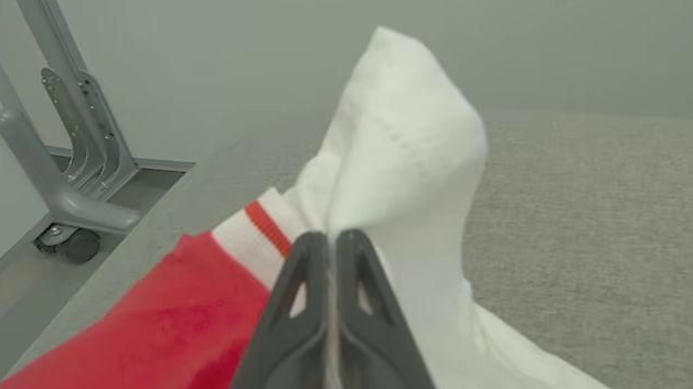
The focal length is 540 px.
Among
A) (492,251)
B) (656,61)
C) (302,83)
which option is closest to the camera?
(492,251)

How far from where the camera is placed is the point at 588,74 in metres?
0.601

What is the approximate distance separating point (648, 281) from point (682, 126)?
0.139m

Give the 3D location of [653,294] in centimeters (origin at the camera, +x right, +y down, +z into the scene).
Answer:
(11.6, 3.8, 20.7)

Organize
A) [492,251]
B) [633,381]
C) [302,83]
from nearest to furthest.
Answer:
[633,381]
[492,251]
[302,83]

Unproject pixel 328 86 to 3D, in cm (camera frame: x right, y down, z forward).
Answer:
(-2.4, -14.0, 70.5)

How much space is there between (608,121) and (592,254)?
0.124 m

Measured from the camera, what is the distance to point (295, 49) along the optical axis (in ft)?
2.261

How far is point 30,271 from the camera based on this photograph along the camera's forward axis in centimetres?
84.5

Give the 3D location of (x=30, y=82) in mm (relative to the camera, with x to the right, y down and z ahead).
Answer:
(-475, -170, 788)

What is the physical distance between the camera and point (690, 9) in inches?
21.03

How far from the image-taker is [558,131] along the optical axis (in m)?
0.316

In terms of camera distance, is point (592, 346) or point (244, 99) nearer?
point (592, 346)

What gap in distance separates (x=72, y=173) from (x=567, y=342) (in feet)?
2.751

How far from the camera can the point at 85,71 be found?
821mm

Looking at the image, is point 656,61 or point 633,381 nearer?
point 633,381

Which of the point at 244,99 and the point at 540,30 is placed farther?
the point at 244,99

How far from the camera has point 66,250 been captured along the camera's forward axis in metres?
0.840

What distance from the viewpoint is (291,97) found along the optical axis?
735 mm

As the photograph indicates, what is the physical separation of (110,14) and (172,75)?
0.114 m

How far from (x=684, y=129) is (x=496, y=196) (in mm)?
124

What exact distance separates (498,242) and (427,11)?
43.4 cm

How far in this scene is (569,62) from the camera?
23.62 inches
